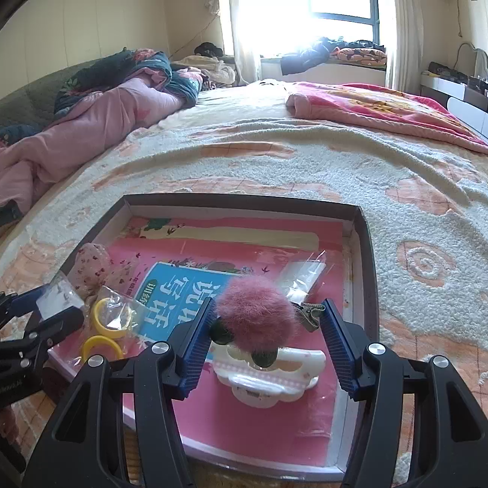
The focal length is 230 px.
Q: gripper aperture needed for the pink pompom? Use a full sentence.
A: The pink pompom measures 2.7 cm across.
Q: Let me know the depth of the pink pompom. Use a full sentence.
A: From where the picture was taken, the pink pompom is about 8.8 cm away.
